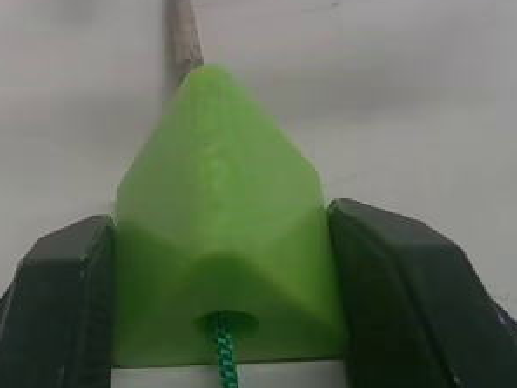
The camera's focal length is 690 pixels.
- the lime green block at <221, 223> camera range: 0.08 meters.
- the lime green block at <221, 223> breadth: 0.03 meters.
